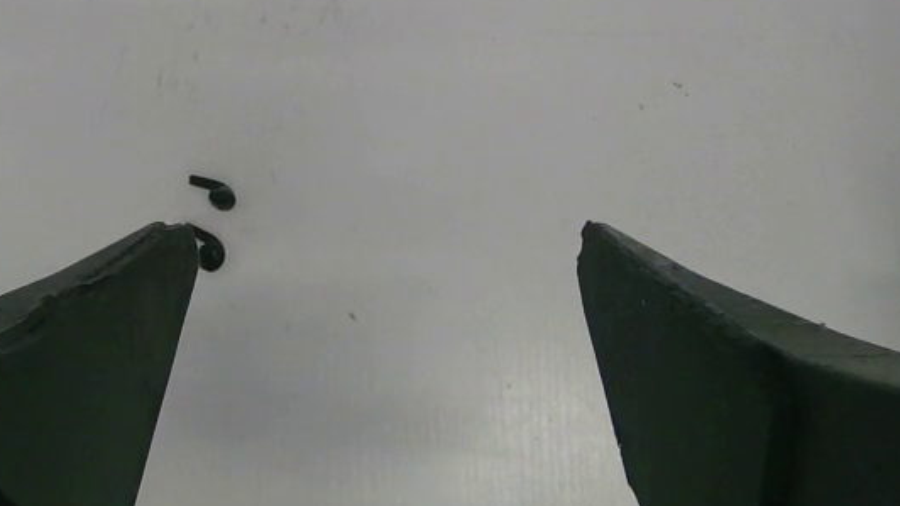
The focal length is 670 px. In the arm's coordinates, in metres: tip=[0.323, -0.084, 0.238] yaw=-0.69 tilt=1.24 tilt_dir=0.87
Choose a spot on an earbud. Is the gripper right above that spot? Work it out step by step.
Earbud: pixel (220, 197)
Where the gripper would land: (378, 336)
Offset right in the picture ≈ -0.089 m
Offset up in the picture ≈ 0.075 m
Picture right, in the arm's axes = (cos(yaw), sin(yaw)) = (cos(-0.69), sin(-0.69)) = (0.771, -0.637)
Picture up, in the arm's axes = (-sin(yaw), cos(yaw)) = (0.637, 0.771)
Move = offset right × picture right + offset up × picture up = -0.089 × (0.771, -0.637) + 0.075 × (0.637, 0.771) = (-0.021, 0.115) m
Goal = tip + move = (0.323, -0.084) + (-0.021, 0.115) = (0.302, 0.031) m
Distance to move = √((-0.021)² + 0.115²) = 0.117 m
Lined up (within 0.02 m)? 0.117 ≥ 0.02, so no
